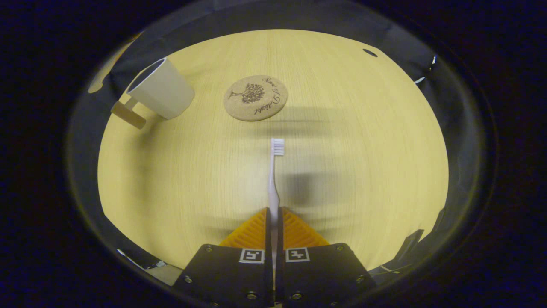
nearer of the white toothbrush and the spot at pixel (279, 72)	The white toothbrush
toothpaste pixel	Not in frame
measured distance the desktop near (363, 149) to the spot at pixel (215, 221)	22.2 cm
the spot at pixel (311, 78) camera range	18.5 cm
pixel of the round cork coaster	(255, 98)
